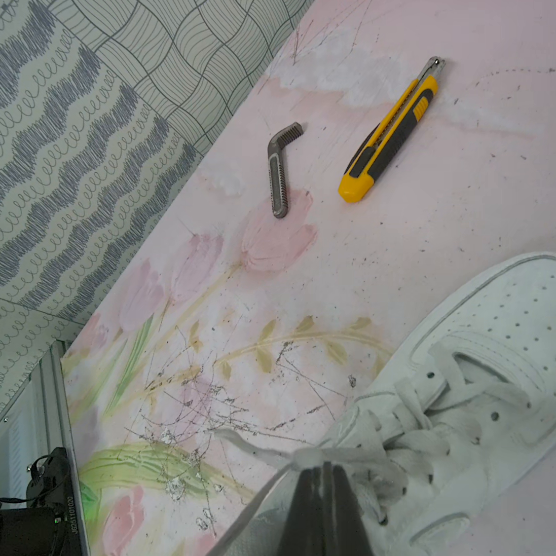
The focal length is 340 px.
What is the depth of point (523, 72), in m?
0.293
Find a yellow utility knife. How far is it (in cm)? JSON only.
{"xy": [381, 144], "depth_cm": 32.5}
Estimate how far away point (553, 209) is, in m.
0.240
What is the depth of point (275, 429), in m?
0.295
